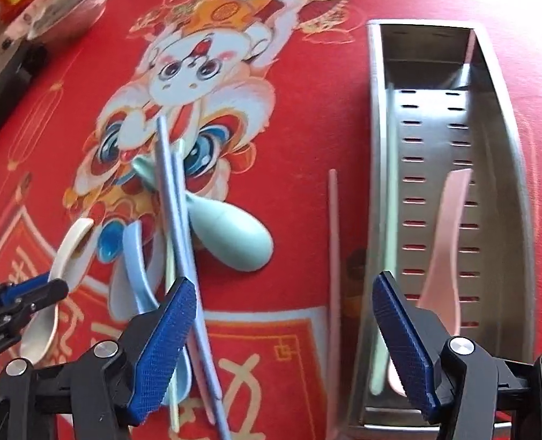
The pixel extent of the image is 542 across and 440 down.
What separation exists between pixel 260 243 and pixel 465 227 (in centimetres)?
13.6

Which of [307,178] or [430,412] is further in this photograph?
[307,178]

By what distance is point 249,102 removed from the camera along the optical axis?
27.5 centimetres

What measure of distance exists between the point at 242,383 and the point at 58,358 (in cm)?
18.4

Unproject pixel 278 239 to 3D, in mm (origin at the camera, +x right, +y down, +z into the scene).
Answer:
(5, 13, 224)

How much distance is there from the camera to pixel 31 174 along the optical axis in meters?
0.35

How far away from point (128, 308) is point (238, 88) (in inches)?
8.36

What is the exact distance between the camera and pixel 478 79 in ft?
0.68

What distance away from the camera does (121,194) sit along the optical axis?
28.0cm

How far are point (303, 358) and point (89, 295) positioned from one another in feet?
0.62

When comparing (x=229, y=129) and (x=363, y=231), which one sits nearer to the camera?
(x=363, y=231)

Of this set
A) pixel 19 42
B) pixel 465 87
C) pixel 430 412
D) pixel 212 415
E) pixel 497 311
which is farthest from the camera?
pixel 19 42

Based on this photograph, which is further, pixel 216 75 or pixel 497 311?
pixel 216 75

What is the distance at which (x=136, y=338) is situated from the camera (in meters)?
0.08

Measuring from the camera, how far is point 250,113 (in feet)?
0.89

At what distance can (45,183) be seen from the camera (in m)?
0.33

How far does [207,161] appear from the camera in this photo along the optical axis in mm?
265

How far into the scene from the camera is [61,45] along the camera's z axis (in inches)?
18.79

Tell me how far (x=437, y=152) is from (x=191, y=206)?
18.2cm

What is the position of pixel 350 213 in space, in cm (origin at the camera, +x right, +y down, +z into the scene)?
(5.3, -0.4, 21.6)

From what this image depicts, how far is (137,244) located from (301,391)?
0.508 ft

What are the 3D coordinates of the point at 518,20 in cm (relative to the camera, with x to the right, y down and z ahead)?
(26.4, -21.0, 22.9)

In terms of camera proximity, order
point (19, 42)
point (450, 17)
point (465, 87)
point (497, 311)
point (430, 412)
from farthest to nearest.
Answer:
point (19, 42) → point (450, 17) → point (465, 87) → point (497, 311) → point (430, 412)
